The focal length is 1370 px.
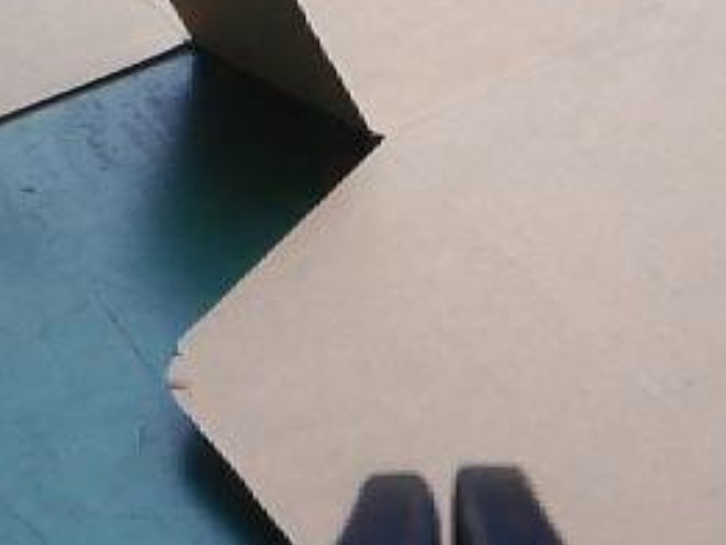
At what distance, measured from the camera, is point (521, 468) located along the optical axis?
0.35 metres

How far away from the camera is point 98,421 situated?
35.8cm

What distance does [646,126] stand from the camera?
1.467ft

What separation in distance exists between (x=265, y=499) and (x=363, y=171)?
0.13 meters

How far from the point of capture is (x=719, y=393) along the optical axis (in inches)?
14.43

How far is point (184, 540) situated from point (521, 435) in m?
0.09

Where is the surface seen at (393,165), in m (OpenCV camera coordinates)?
(0.010, -0.034, 0.429)

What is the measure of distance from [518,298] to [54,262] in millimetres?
133

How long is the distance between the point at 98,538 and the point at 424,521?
9.48 inches

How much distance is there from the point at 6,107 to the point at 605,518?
0.772 ft

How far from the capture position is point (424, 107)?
0.45m

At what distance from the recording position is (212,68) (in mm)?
469

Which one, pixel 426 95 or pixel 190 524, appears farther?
pixel 426 95

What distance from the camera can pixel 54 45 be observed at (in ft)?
1.55

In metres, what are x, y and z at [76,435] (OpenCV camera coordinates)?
(-0.072, 0.041, 0.354)

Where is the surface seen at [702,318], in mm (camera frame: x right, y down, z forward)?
(96, 13, 385)

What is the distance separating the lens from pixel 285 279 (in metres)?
0.39

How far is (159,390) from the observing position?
36.6cm

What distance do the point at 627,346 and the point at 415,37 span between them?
156mm

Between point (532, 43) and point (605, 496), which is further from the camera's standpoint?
point (532, 43)
